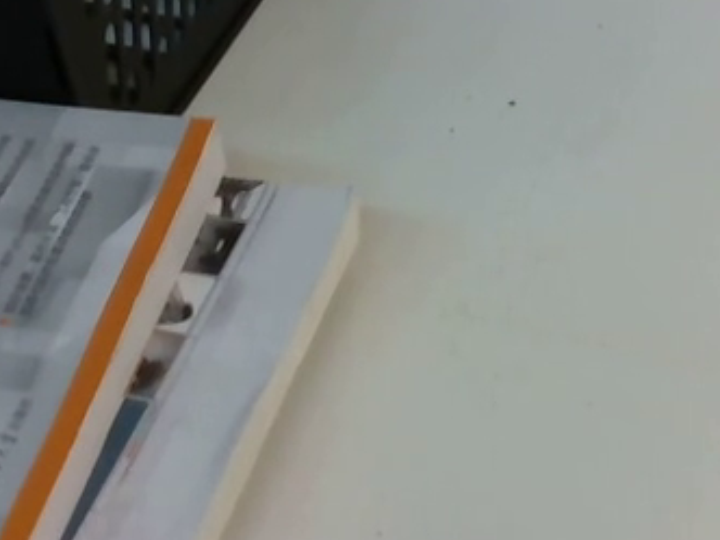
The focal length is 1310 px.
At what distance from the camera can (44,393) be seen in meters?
0.363

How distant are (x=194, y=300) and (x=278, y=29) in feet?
0.574

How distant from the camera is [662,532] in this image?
14.33 inches

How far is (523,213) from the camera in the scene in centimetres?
45.8

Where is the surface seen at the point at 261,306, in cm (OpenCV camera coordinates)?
(-3.0, 1.1, 40.1)

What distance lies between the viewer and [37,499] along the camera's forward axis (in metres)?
0.339

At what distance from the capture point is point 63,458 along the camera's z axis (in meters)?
0.348

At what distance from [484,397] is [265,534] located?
0.080 meters

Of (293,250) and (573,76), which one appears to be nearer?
(293,250)

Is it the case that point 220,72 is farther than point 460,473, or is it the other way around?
point 220,72

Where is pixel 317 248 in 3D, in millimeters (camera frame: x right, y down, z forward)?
(-13, -7, 417)

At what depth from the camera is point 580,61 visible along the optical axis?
0.513 m

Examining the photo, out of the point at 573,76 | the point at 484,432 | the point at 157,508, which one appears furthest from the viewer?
the point at 573,76

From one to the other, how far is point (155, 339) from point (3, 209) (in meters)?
0.066

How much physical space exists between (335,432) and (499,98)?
16.6 cm

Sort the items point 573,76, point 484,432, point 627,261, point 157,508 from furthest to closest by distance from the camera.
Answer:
point 573,76
point 627,261
point 484,432
point 157,508

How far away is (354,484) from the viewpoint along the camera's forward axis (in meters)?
0.383

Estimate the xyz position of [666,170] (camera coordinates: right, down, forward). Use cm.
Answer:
(10.8, -3.5, 46.8)

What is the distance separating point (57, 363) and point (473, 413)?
0.407 ft

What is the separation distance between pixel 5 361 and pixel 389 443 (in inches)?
4.47

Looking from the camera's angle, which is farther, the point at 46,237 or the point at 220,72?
the point at 220,72

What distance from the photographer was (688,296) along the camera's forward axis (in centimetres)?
42.6

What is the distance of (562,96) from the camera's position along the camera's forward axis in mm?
500
